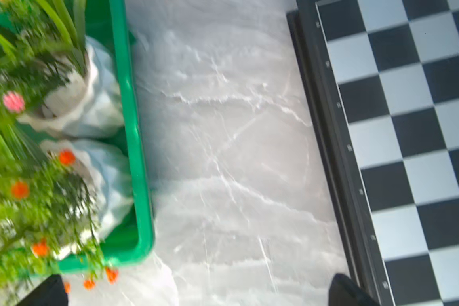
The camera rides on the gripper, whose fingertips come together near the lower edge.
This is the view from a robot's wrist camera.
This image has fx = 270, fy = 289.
(1) Advance the TCP 260 mm along its approach direction: would it remain short of the black-and-white chequered board at [441, 151]? (Y/N)
Solution: N.
(2) Lateral offset, tool tip to the black-and-white chequered board at [441, 151]?
Solution: Right 201 mm.
